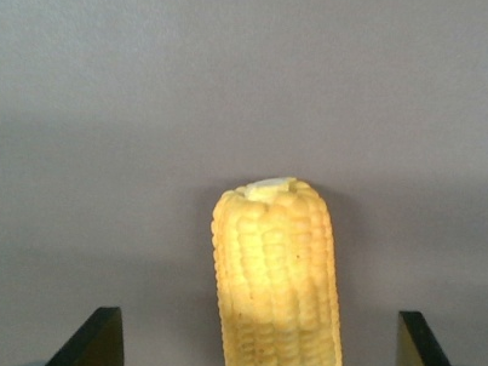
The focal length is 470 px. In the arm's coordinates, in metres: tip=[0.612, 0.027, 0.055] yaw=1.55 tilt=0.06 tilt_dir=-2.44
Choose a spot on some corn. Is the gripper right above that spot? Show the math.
Corn: at (277, 295)
Going straight down, the gripper lands at: (267, 304)
Error right in the picture ≈ 0.004 m
Error up in the picture ≈ 0.004 m
Picture right, in the arm's axes = (cos(yaw), sin(yaw)) = (cos(1.55), sin(1.55)) = (0.021, 1.000)
Picture up, in the arm's axes = (-sin(yaw), cos(yaw)) = (-1.000, 0.021)
Move = error right × picture right + error up × picture up = 0.004 × (0.021, 1.000) + 0.004 × (-1.000, 0.021) = (-0.004, 0.004) m
Target = tip + move = (0.612, 0.027) + (-0.004, 0.004) = (0.608, 0.031) m
Length of the move = √((-0.004)² + 0.004²) = 0.006 m
Lined up (within 0.02 m)? 0.006 < 0.02, so yes
